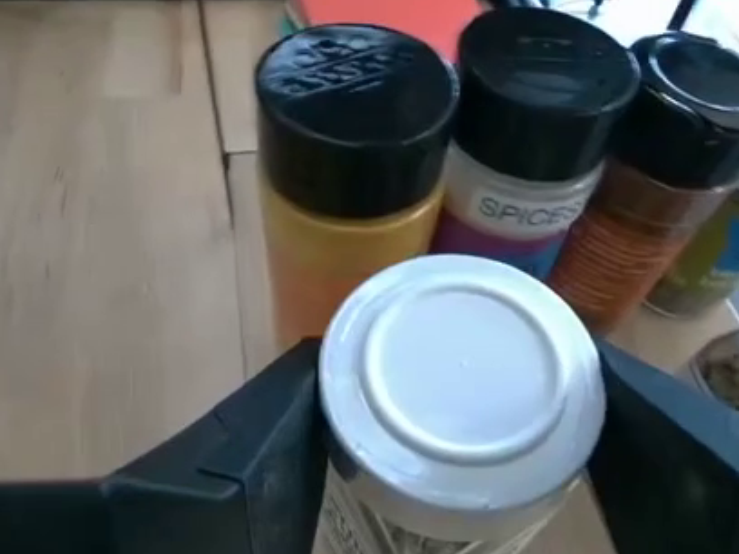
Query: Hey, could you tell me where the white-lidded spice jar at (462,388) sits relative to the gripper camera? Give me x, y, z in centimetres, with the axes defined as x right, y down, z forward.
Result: (1.0, 1.9, 8.8)
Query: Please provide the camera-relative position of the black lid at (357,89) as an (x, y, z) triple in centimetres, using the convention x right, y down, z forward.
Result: (-0.9, -3.7, 12.5)
